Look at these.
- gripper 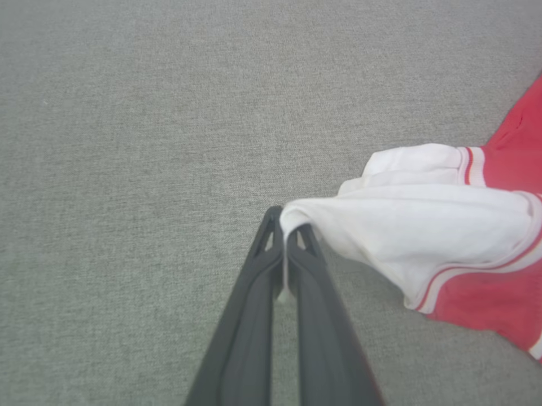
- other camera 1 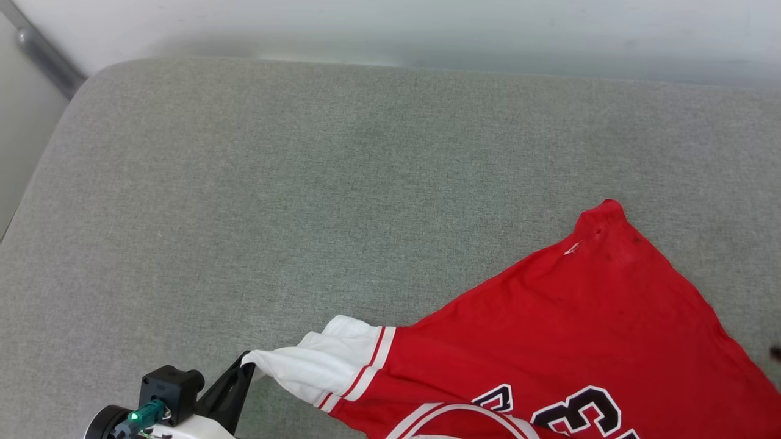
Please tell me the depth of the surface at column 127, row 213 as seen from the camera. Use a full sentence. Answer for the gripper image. In camera coordinates, the surface at column 127, row 213 has a depth of 16.8 centimetres.
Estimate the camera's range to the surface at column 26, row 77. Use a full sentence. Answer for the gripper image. The camera is separated from the surface at column 26, row 77 by 23.1 centimetres.
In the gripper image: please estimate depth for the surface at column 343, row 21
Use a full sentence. In camera coordinates, the surface at column 343, row 21 has a depth of 25.3 centimetres.
